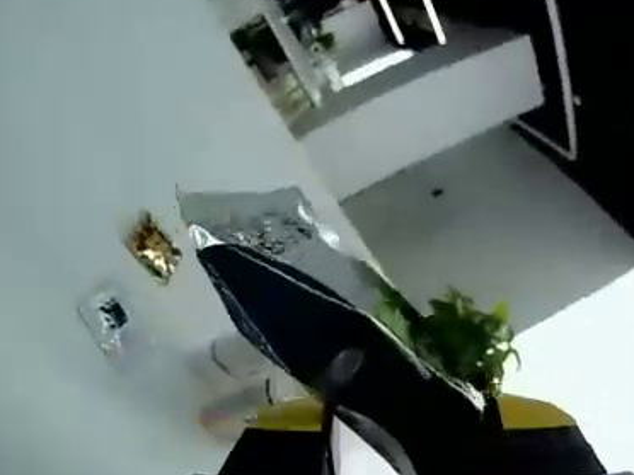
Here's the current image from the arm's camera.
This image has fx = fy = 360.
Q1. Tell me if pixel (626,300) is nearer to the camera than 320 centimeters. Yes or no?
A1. Yes.

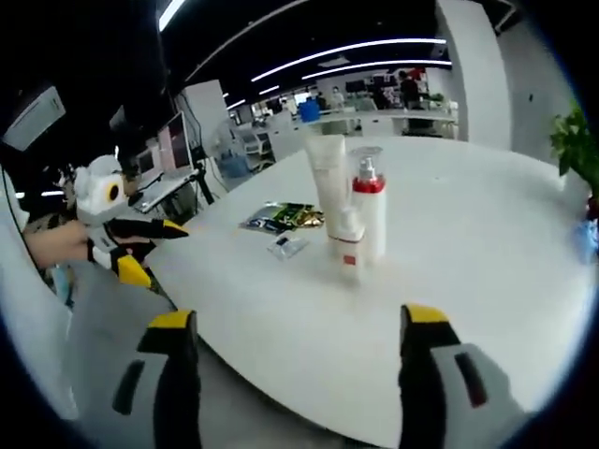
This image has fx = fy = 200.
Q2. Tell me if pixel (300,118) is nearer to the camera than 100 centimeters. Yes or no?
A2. No.

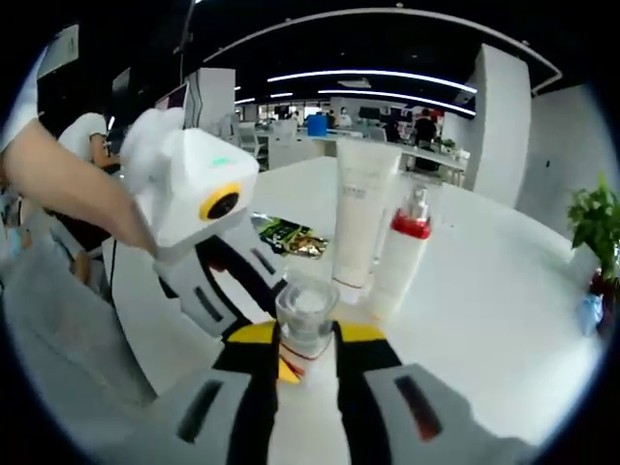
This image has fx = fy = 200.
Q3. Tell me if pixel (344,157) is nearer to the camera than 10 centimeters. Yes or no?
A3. No.

